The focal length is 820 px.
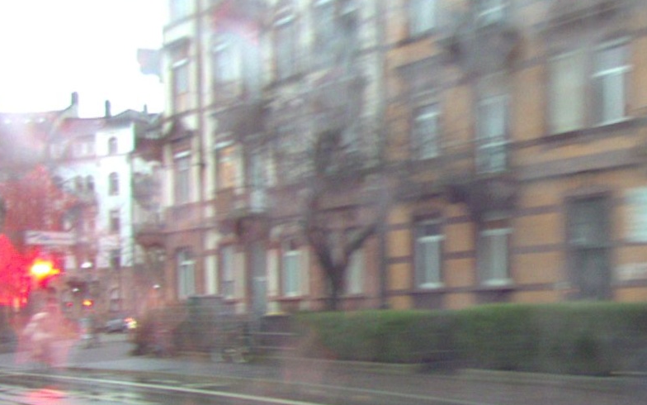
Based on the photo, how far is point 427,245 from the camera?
2580 cm

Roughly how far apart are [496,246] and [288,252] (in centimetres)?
947

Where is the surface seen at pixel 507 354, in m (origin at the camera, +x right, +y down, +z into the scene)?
(3.28, 2.61, 14.26)

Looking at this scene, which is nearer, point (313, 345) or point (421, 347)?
point (421, 347)

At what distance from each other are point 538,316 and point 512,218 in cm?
786

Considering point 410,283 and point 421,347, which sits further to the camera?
point 410,283

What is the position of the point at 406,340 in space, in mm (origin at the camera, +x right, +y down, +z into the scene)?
(1694, 2711, 16693)

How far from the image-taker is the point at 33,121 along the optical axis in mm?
50996

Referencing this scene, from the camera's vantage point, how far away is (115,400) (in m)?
13.4

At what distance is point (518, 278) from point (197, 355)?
9175 mm

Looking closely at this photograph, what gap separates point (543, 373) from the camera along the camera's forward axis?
43.9ft

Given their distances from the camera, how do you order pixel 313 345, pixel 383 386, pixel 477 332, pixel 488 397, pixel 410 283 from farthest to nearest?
pixel 410 283 → pixel 313 345 → pixel 477 332 → pixel 383 386 → pixel 488 397

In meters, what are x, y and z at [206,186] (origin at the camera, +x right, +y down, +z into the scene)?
(-4.37, -0.52, 33.81)

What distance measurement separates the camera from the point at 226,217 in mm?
31348

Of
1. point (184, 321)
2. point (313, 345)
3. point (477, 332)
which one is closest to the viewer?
point (477, 332)

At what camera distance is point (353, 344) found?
60.1ft

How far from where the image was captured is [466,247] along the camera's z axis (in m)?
22.4

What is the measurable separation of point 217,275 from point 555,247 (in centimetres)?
1622

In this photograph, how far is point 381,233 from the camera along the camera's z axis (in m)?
25.3

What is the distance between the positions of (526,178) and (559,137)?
138 centimetres

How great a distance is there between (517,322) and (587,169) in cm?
689

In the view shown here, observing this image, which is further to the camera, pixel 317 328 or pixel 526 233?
pixel 526 233

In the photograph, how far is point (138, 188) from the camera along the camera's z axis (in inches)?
3098
